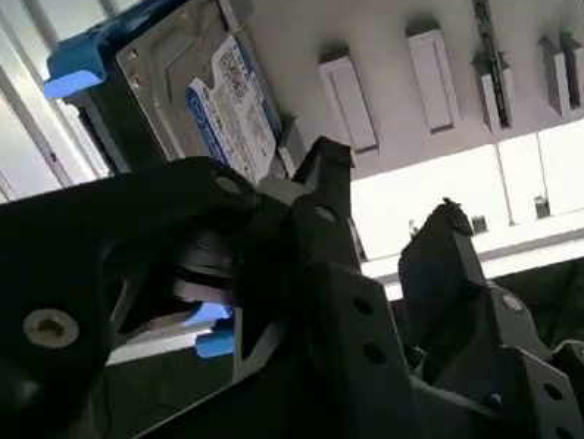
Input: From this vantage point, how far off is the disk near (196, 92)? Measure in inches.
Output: 8.6
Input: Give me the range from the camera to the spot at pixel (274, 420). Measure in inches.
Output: 2.9
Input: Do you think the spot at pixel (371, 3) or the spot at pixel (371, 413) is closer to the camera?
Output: spot at pixel (371, 413)
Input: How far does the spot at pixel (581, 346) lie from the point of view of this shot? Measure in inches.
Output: 4.3
